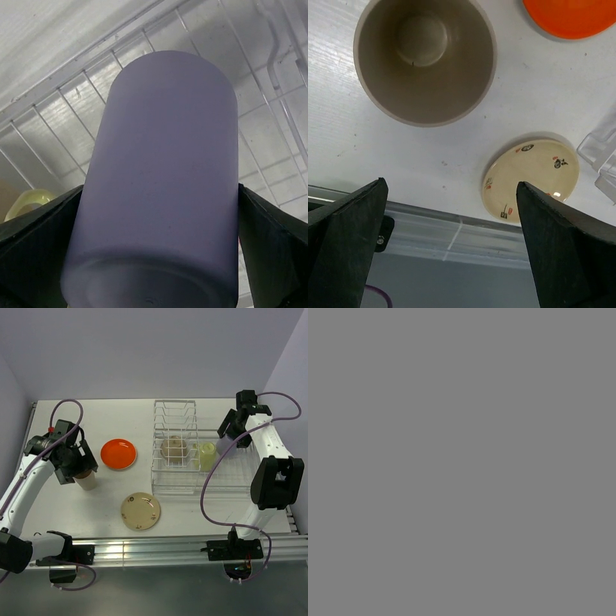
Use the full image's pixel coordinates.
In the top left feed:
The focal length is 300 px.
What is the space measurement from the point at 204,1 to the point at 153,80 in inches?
4.86

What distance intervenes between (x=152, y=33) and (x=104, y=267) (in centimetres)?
19.7

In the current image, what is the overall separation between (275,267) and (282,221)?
0.049 ft

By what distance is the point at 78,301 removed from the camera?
11.0 cm

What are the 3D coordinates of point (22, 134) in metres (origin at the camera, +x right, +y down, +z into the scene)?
(-0.131, -0.020, 0.302)

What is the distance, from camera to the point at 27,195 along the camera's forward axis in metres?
0.239

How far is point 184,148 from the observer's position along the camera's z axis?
0.380 ft

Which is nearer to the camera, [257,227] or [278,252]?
[278,252]

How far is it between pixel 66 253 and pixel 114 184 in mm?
30

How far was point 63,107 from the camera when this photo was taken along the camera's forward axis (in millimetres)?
282

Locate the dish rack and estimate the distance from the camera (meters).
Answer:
(275, 62), 0.232 meters

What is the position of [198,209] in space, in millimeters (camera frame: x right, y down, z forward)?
(16, 20, 103)

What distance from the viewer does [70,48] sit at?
25.7 centimetres

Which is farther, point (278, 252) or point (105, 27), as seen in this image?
point (105, 27)

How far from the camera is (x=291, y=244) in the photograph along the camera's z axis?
0.255 ft

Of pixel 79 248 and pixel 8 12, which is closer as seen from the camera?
pixel 79 248

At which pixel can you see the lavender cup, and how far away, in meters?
[155,158], 0.112 meters

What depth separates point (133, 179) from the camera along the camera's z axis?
10.8cm

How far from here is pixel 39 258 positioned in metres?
0.097
